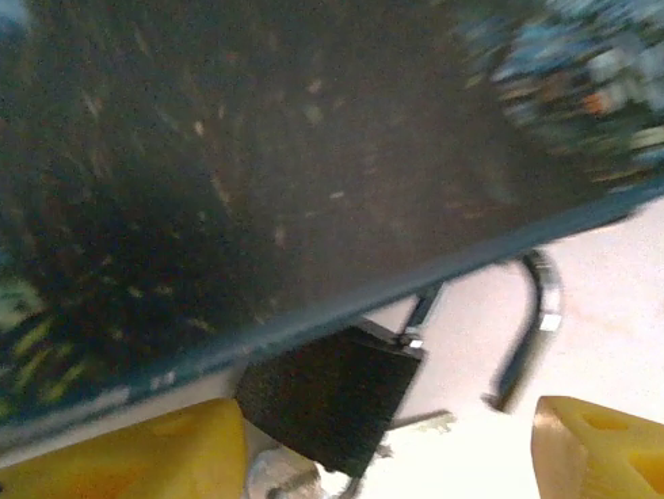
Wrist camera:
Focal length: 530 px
How much reach is still needed along the approach axis to get level with the key at 419,421? 3.0 centimetres more.
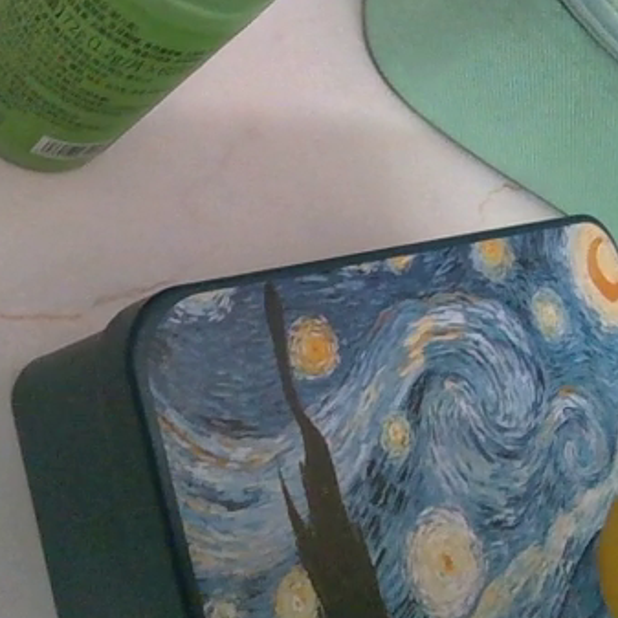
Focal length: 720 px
How much reach is still needed along the approach axis to get level with the tin at 417,470? 5.0 centimetres more.
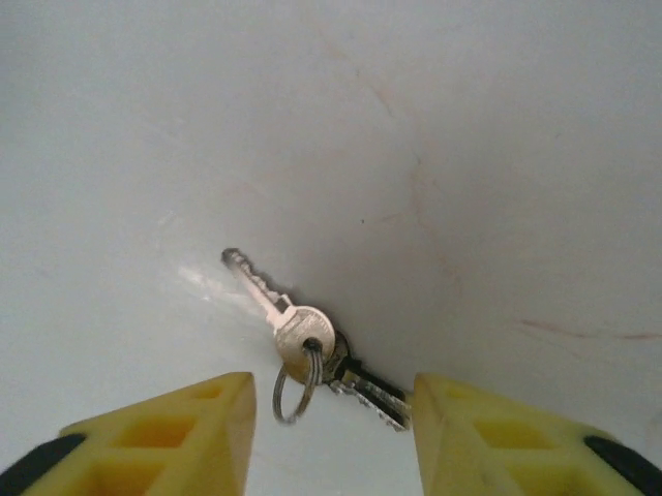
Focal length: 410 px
How much reach is still needed along the approach axis to get level with the key at 279,309? 2.4 centimetres more.
